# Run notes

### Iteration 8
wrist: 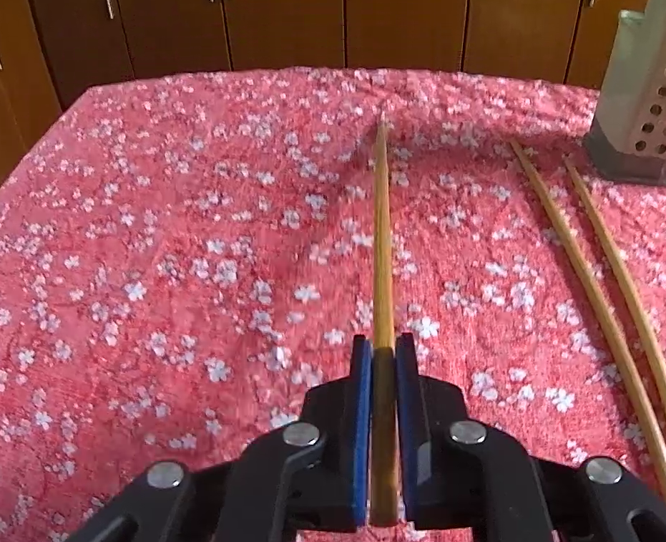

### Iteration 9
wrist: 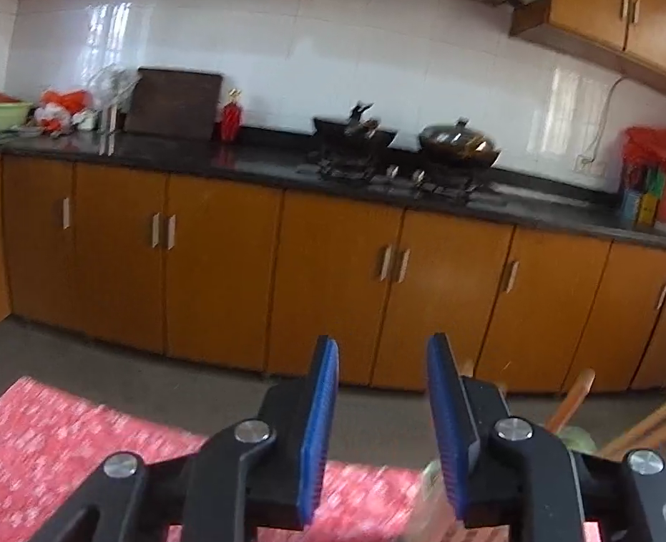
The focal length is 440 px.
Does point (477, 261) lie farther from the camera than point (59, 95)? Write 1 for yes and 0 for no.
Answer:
0
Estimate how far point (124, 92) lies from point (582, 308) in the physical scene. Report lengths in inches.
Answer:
83.2 inches
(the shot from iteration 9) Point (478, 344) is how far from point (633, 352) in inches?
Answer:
29.7 inches
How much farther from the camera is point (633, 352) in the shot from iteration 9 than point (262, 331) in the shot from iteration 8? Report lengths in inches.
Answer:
53.3 inches
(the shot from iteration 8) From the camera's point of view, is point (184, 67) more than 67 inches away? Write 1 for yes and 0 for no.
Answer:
0
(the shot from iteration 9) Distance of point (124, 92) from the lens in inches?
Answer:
66.2 inches
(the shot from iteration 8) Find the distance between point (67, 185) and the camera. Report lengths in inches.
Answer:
11.1 inches
